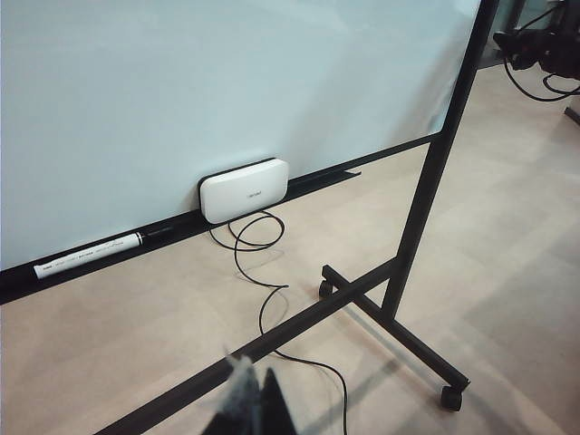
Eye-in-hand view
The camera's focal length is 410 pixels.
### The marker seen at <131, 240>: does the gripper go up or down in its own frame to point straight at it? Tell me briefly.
You'd move down.

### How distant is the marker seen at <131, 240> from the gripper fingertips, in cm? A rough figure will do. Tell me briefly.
Roughly 41 cm.

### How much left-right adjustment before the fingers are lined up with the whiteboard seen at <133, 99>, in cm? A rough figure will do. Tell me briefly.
Approximately 16 cm to the left.

